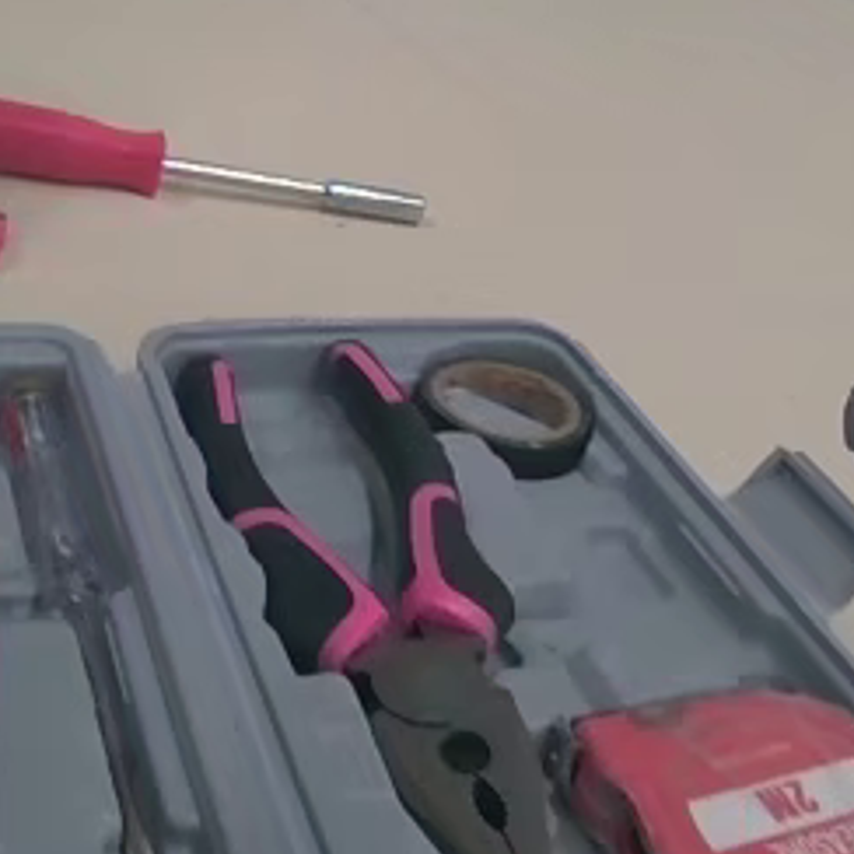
What distance separates the small black tape roll from the camera? (in inches) Answer: 13.3
longest dimension the small black tape roll
(in inches) Answer: 1.7
